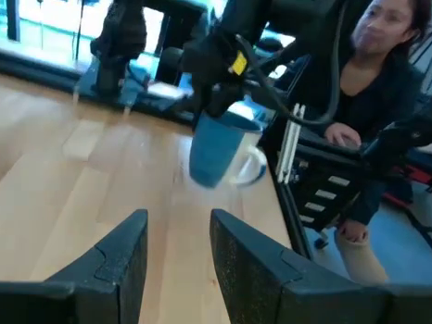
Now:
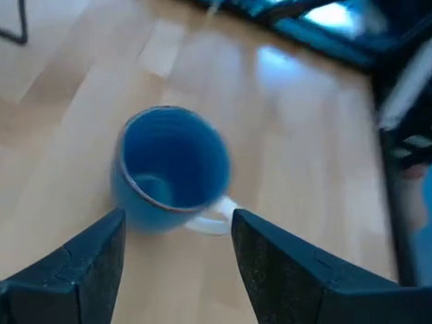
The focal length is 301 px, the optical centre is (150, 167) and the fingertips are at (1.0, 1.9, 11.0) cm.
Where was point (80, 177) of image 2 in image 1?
[1, 239]
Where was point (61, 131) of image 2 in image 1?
out of view
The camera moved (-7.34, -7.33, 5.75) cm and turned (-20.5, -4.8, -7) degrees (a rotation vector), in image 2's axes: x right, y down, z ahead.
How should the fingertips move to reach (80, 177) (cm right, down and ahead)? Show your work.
In image 1: (1, 239)
Lens distortion: small
With the camera's turn undone = (1, 239) rotated by (20.5, 4.8, 7) degrees = (32, 113)
Shift in y = 113 - 177 = -64 px
Pixels from centre = 113 - 167 = -54 px
Depth = (focal length * move down - pixels from centre * move ahead) / shift = (301 * (-7.33) - (-54) * 5.75) / (-64) = (-2206.33 - (-310.5)) / (-64) = -1895.83 / (-64) = 29.6 cm
Right of the camera = (x - centre x) * depth / focal length = (80 - 150) * 29.6 / 301 = -6.9 cm
Down from the camera = (y - centre y) * depth / focal length = (177 - 167) * 29.6 / 301 = 1.0 cm
Offset = (right, down, depth) - fingertips = (-6.9, 1.0, 29.6) - (1.0, 1.9, 11.0) = (-7.9, -0.9, 18.6) cm
If I closed now, would that point be between the fingertips? no
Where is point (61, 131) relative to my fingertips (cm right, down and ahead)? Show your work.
In image 1: out of view, so can't triangulate
Depth ≈ 32.1 cm
Right of the camera = (x - centre x) * depth / focal length = (61 - 150) * 32.1 / 301 = -9.5 cm
Down from the camera = (y - centre y) * depth / focal length = (131 - 167) * 32.1 / 301 = -3.8 cm
Offset = (right, down, depth) - fingertips = (-9.5, -3.8, 32.1) - (1.0, 1.9, 11.0) = (-10.5, -5.7, 21.1) cm
If I closed now, would that point be between the fingertips? no
